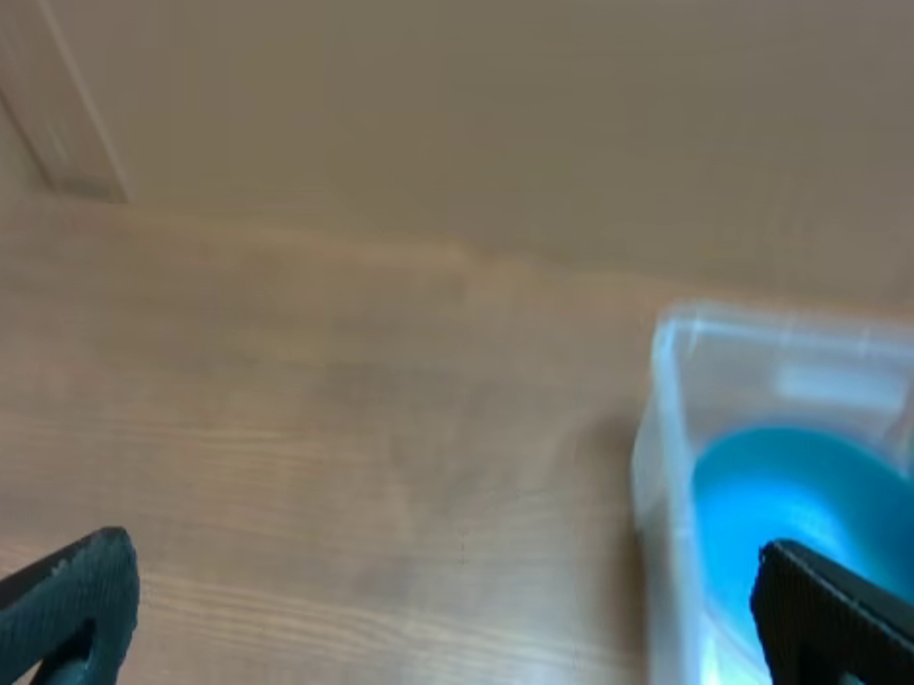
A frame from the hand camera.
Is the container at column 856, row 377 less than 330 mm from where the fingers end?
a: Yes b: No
b: No
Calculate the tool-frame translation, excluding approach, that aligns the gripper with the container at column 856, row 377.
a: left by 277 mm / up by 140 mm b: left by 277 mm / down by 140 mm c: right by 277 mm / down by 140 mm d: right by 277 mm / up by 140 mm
c: right by 277 mm / down by 140 mm
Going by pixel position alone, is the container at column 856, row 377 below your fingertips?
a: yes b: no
b: no
